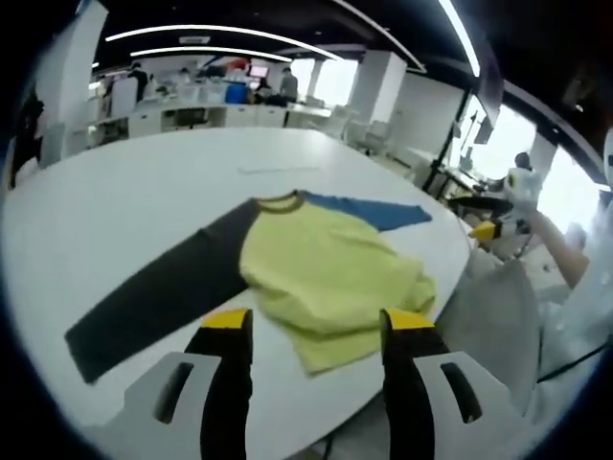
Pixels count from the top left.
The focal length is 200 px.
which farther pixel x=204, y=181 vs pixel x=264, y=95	Pixel x=264, y=95.
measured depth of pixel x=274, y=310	23.9 cm.
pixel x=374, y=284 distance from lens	31.4 cm.
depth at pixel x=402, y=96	404.2 cm.
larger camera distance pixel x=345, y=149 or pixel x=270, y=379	Pixel x=345, y=149.
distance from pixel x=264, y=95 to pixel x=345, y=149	198.9 cm.
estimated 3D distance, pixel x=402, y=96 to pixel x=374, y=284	543.0 cm.
